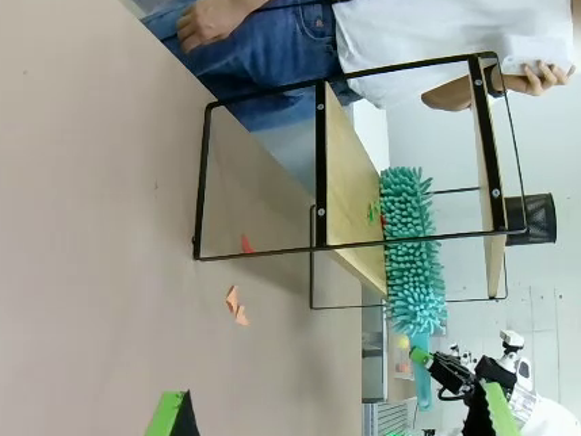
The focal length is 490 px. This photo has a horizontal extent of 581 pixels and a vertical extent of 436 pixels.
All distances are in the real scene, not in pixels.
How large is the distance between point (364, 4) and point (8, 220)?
637 millimetres

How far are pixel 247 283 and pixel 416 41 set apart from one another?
478 millimetres

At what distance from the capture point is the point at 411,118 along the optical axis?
265.0 cm

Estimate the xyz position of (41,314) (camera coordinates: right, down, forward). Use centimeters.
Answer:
(-18.9, 7.1, 33.3)

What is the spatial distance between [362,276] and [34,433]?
1.450ft

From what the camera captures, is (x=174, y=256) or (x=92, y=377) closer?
(x=92, y=377)

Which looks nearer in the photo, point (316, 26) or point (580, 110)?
point (316, 26)

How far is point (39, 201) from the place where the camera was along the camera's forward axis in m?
0.349

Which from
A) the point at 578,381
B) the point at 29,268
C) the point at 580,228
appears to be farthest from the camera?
the point at 580,228

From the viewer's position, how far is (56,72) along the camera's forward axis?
14.76 inches

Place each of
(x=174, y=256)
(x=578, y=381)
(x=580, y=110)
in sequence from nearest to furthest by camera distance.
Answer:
(x=174, y=256)
(x=580, y=110)
(x=578, y=381)

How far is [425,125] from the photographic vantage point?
2.672 m

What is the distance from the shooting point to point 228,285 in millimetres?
620

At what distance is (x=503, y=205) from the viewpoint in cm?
41.8

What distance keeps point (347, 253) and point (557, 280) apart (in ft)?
10.906

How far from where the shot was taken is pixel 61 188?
1.220 ft

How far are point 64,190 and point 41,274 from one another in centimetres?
7.4

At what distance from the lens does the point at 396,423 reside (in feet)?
7.902

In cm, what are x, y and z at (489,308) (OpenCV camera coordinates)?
(147.4, 64.4, 337.4)

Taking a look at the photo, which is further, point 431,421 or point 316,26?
point 431,421

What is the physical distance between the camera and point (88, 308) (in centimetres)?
38.5

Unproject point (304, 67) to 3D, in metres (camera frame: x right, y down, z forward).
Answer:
(0.023, -0.258, 0.810)

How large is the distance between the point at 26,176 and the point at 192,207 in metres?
0.245
